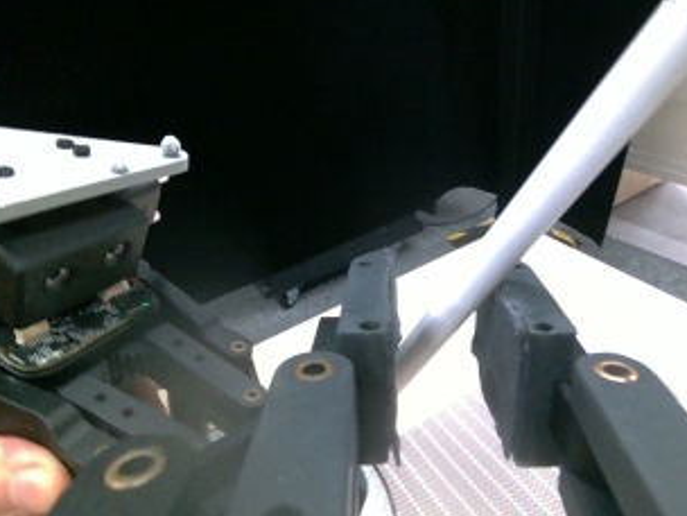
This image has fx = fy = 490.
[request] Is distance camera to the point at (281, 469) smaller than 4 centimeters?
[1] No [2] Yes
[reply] 1
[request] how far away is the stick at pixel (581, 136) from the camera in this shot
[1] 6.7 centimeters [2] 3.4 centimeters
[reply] 1
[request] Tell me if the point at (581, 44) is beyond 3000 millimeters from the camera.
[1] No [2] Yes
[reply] 1
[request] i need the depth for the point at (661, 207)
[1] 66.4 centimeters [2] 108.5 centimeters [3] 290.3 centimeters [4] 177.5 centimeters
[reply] 4
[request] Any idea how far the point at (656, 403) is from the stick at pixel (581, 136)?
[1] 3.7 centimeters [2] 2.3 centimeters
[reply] 1
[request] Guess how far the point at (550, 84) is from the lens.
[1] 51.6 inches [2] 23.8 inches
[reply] 1
